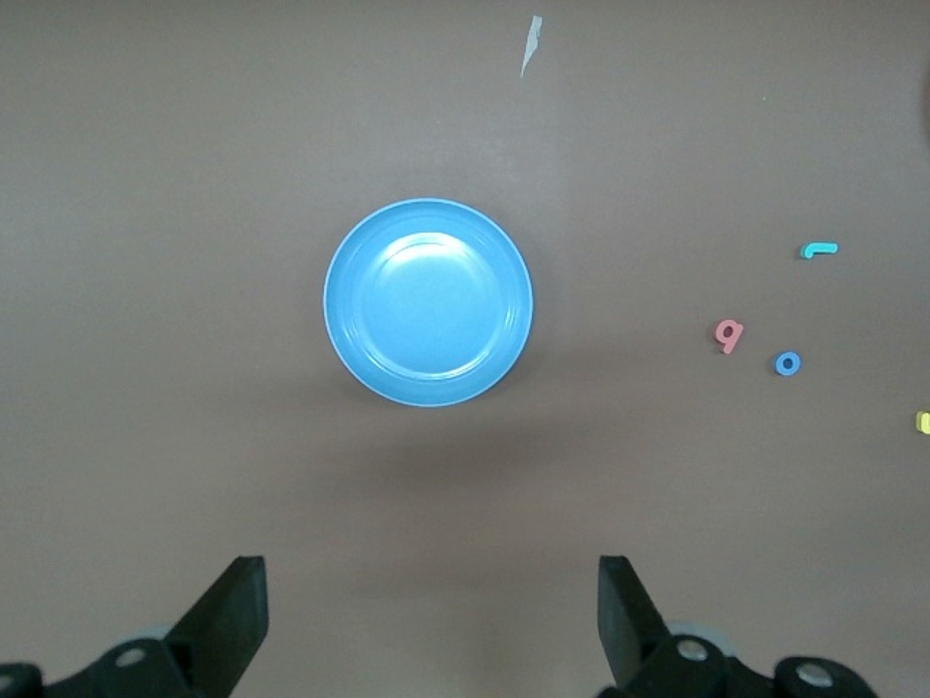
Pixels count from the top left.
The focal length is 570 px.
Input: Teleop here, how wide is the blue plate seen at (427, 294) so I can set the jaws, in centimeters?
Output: about 19.6 centimeters
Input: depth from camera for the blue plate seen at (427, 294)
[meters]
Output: about 0.548 meters
